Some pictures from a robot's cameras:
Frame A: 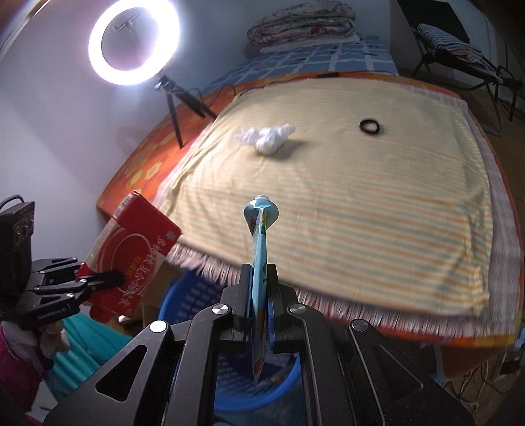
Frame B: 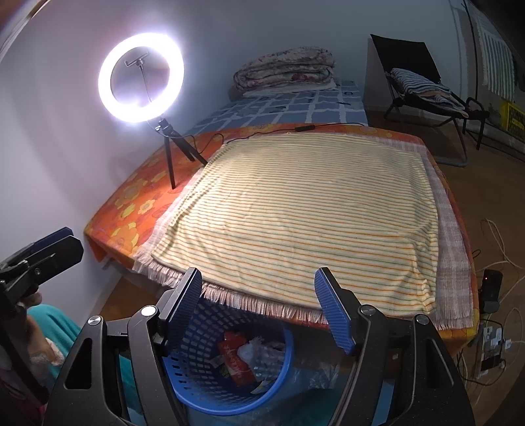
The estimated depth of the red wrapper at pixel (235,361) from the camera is 406 mm.
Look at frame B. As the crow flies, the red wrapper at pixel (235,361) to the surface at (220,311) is 142 mm.
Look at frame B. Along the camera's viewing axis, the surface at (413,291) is 210 mm out.
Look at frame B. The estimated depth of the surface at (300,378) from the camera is 384 mm.
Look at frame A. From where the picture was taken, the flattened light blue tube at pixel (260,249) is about 99 mm away.
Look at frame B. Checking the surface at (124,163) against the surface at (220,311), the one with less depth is the surface at (220,311).
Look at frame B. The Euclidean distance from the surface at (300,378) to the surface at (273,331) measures 155 mm.
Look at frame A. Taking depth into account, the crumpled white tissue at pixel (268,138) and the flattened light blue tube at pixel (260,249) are 240 mm apart.
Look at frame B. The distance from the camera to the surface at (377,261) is 258 mm.
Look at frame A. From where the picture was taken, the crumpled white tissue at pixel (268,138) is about 295 mm away.
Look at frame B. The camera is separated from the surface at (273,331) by 454 mm.
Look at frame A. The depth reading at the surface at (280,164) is 294 mm.
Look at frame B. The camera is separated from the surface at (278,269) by 294 mm.
